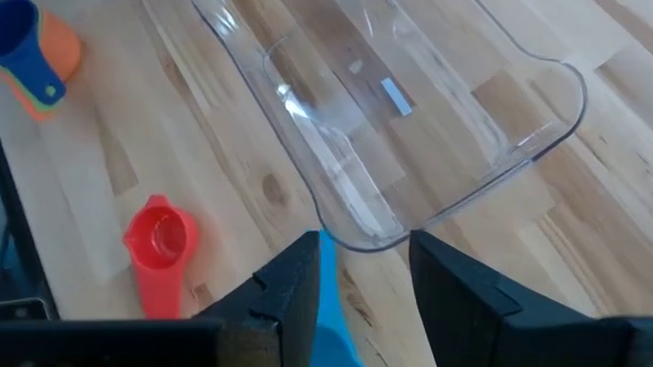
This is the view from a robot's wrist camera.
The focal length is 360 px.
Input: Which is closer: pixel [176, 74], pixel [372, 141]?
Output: Pixel [372, 141], I think.
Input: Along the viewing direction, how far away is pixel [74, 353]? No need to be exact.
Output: The depth is 35 mm.
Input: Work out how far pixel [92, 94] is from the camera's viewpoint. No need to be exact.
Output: Somewhere near 407 mm.
